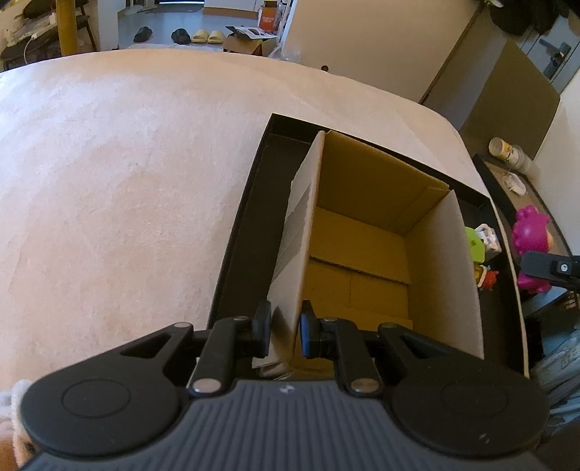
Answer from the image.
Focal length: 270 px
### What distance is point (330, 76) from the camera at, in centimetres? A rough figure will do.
49 cm

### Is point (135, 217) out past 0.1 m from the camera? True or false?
true

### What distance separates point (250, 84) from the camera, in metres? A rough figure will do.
0.41 m

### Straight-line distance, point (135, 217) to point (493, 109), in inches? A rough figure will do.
35 in

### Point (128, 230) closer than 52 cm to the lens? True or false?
true

